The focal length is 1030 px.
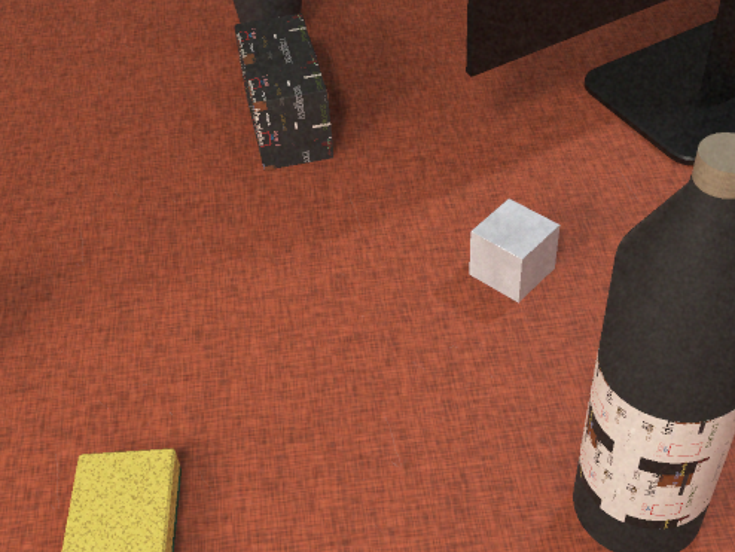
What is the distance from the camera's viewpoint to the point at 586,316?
2.735 ft

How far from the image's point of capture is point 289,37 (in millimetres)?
993

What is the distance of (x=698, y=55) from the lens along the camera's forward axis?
3.465ft

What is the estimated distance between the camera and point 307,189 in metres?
0.959

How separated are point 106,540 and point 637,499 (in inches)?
13.66

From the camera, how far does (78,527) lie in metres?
0.689

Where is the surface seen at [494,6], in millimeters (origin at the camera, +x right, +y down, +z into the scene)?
(99, -210, 808)

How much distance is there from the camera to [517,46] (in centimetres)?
84.8

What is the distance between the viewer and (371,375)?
80.2 cm

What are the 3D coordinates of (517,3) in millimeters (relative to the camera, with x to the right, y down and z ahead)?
(118, -215, 818)

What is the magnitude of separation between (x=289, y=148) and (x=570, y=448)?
39.8 cm

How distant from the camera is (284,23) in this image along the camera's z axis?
101.2 cm

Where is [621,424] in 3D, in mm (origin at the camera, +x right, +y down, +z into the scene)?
(148, 87, 598)

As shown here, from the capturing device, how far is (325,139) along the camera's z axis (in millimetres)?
970
